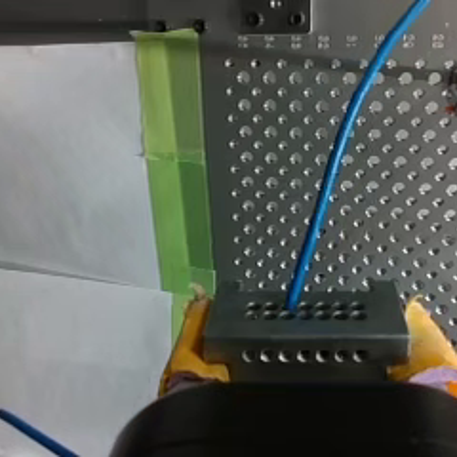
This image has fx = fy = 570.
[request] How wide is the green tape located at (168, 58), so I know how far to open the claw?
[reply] 1.9 in
